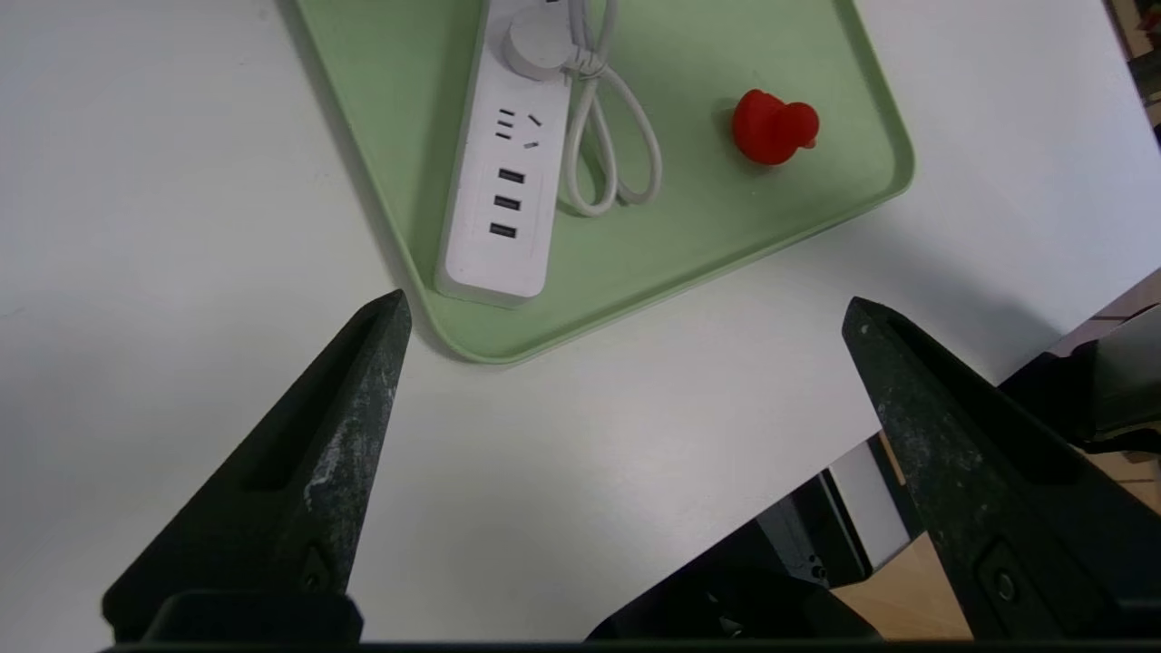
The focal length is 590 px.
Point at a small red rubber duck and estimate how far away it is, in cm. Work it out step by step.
Pixel: (774, 128)
Endpoints: (731, 118), (815, 143)
Span in pixels = √((815 − 731)² + (143 − 118)²) = 88 px
Real span ≈ 5.3 cm
Distance = focal length × real span / span in pixels = 590 × 5.3 / 88 = 35.5 cm
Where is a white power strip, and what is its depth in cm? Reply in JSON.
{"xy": [508, 172], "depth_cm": 27.9}
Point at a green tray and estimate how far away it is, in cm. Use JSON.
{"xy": [816, 204], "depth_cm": 39.7}
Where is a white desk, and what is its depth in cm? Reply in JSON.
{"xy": [164, 163], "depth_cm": 25.4}
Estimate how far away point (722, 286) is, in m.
0.360
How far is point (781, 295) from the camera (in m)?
0.376
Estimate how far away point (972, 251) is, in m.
0.458
